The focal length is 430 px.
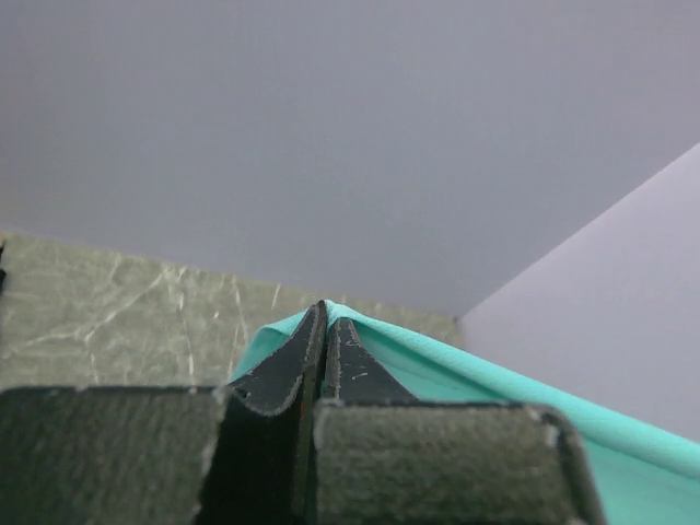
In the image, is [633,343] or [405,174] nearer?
[405,174]

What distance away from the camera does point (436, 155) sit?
65.7 cm

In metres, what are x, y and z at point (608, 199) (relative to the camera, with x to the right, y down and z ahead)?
(0.503, -0.127, 0.820)

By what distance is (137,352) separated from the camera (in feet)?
1.996

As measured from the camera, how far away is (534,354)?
90.9 centimetres

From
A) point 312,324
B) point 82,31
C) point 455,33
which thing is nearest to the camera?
point 312,324

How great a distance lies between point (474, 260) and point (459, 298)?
0.466 feet

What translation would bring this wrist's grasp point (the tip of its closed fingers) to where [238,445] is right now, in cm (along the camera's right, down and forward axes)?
(-0.5, 0.0, -10.7)

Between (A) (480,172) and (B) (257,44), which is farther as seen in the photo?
(A) (480,172)

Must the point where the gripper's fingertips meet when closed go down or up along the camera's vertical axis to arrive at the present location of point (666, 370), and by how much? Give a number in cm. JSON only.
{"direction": "down", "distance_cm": 15.7}

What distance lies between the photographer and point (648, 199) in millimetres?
782

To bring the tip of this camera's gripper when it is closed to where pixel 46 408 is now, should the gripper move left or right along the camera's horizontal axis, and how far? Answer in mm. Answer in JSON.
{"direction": "left", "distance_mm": 18}

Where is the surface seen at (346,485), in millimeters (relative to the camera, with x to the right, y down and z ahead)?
(0, 15, 30)

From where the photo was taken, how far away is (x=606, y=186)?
2.591 ft

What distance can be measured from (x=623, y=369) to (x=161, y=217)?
2.718 feet

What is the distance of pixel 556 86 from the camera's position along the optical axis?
596 mm

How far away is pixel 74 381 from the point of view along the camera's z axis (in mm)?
545

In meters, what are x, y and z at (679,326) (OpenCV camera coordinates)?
(0.550, 0.102, 0.702)

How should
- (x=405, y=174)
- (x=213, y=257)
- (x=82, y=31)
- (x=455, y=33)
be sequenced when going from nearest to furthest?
(x=82, y=31)
(x=455, y=33)
(x=405, y=174)
(x=213, y=257)

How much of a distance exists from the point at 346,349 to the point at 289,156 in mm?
542

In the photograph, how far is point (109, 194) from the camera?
600 millimetres

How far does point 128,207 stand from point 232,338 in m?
0.258

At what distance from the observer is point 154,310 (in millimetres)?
661

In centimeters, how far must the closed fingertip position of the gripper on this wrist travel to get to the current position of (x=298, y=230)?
59.2

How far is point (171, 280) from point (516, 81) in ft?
1.980

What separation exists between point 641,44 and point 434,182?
1.067ft

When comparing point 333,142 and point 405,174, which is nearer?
point 333,142
